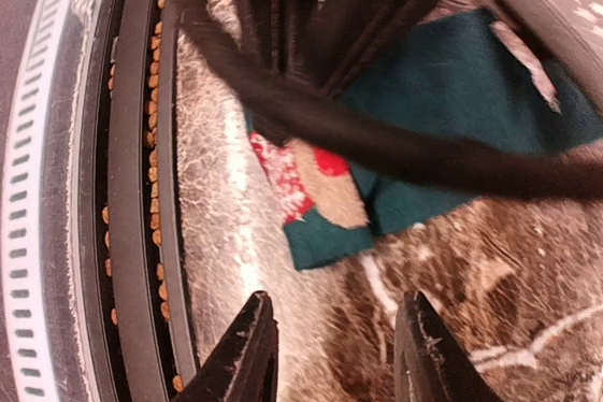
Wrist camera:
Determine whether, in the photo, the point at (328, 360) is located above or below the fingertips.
In the photo, the point at (328, 360) is below the fingertips.
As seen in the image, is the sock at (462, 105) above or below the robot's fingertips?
In the image, the sock at (462, 105) is above the robot's fingertips.
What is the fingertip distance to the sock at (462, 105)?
Close to 112 millimetres.
